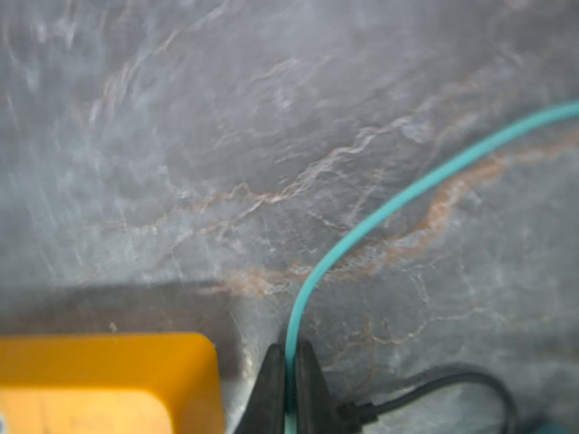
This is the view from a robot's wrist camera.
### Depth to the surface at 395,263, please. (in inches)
roughly 3.5 in

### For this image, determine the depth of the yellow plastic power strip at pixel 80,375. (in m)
roughly 0.082 m

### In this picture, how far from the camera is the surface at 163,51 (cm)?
roughly 9.5 cm

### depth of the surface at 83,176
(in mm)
roughly 104 mm

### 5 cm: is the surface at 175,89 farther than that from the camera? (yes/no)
yes

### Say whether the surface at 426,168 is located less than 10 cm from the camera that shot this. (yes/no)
yes

